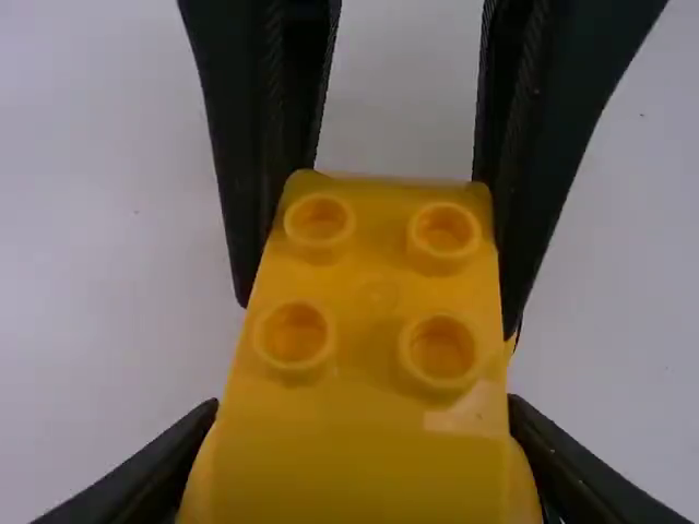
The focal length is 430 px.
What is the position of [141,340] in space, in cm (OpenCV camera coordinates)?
(-5.9, 2.0, 11.4)

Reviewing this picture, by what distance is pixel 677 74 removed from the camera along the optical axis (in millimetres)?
171

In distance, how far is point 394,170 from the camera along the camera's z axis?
0.145 meters

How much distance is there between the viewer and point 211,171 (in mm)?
146

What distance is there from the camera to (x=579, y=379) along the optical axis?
0.107 metres

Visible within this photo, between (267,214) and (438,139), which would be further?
(438,139)

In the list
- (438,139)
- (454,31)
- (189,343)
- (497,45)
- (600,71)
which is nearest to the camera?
(600,71)

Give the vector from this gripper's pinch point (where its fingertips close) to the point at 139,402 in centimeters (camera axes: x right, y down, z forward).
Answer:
(-5.5, -0.1, 1.0)

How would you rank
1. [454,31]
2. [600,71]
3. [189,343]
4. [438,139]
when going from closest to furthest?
[600,71]
[189,343]
[438,139]
[454,31]

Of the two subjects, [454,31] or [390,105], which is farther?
[454,31]

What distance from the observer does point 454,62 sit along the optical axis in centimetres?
17.8

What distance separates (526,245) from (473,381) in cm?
2.2

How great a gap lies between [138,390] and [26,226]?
0.073 m

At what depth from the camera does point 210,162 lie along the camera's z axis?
0.149 m

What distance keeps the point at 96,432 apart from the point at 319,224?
0.271 feet

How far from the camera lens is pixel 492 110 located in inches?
3.23

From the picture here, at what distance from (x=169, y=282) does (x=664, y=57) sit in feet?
0.698

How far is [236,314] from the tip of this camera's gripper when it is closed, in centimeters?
4.6

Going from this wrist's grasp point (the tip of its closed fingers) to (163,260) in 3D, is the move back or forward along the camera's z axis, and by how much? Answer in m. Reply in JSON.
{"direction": "forward", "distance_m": 0.033}

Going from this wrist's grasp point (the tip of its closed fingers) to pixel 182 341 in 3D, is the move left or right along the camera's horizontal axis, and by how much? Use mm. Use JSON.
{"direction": "left", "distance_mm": 48}

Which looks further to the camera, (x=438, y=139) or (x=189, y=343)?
(x=438, y=139)

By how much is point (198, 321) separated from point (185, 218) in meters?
0.037

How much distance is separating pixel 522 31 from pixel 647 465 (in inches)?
3.88

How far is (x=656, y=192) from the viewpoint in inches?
5.46

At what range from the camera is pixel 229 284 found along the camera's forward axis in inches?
4.83

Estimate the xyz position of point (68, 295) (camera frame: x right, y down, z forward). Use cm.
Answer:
(-8.4, 0.8, 12.2)

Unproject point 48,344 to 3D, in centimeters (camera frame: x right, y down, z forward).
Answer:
(-8.4, 2.1, 11.4)
